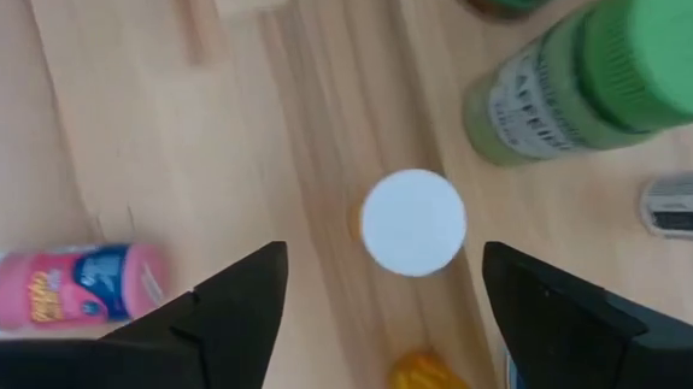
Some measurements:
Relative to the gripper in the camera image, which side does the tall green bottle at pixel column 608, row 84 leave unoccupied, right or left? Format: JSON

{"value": "left"}

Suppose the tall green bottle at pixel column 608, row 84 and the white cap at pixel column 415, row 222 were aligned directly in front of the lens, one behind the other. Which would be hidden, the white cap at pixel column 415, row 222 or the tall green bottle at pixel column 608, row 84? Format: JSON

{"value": "the white cap"}

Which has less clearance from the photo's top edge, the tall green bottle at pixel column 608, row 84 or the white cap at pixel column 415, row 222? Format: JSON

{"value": "the tall green bottle"}

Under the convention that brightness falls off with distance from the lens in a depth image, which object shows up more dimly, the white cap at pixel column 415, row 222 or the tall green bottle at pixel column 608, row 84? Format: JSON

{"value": "the white cap"}

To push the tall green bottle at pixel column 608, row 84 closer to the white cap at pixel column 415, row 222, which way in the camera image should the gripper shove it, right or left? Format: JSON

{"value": "left"}

